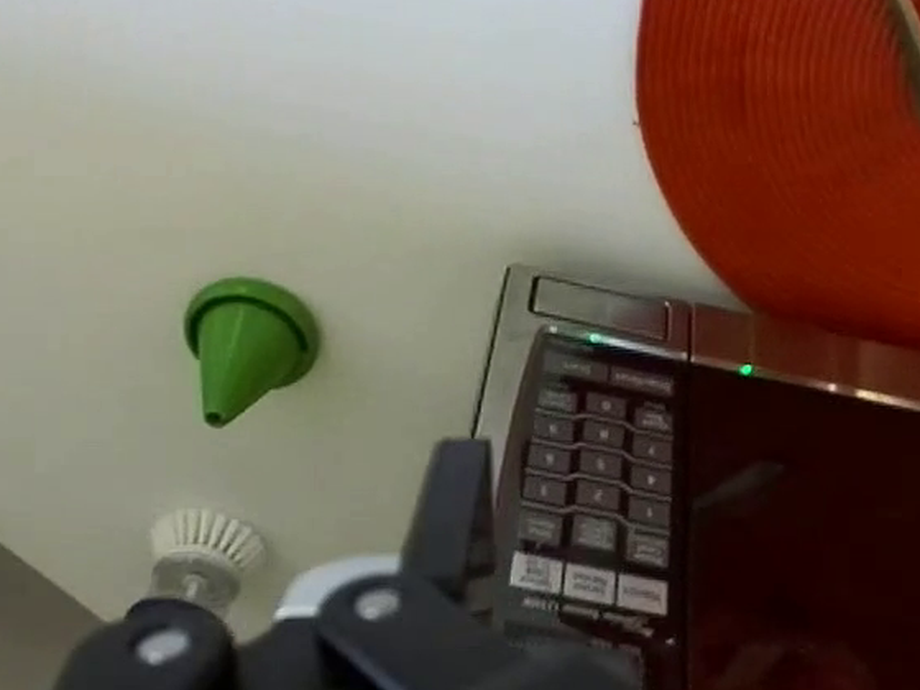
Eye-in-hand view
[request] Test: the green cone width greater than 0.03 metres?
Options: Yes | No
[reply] Yes
